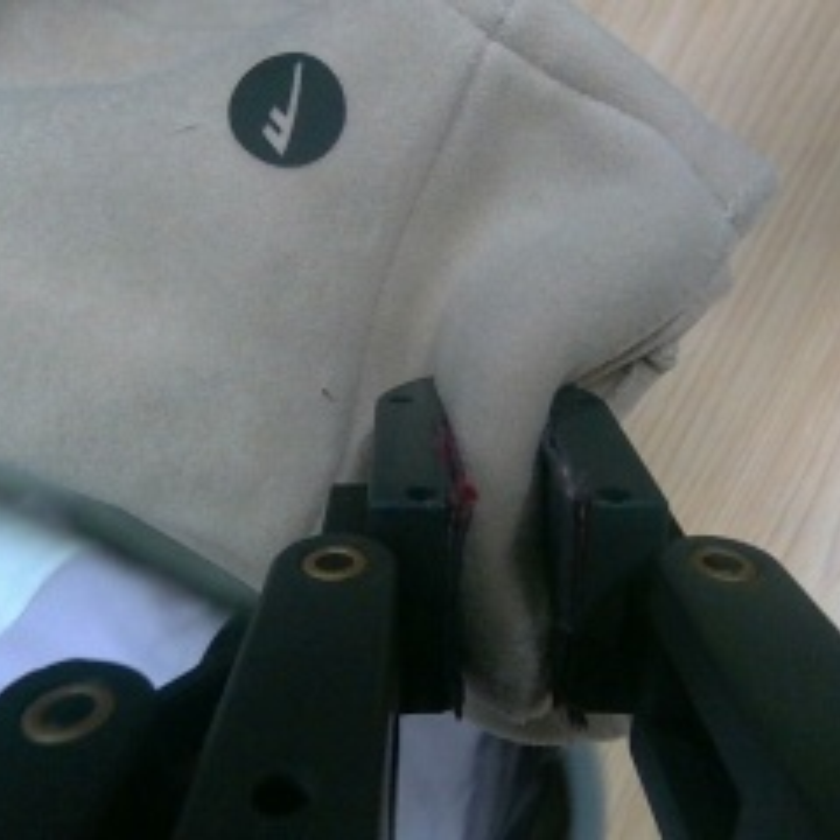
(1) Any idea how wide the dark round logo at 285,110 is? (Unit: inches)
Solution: 0.7 inches
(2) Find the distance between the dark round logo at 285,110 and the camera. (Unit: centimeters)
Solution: 12.9 centimeters
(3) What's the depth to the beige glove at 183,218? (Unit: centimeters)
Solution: 12.8 centimeters
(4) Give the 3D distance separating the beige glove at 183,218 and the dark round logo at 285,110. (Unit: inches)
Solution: 1.0 inches
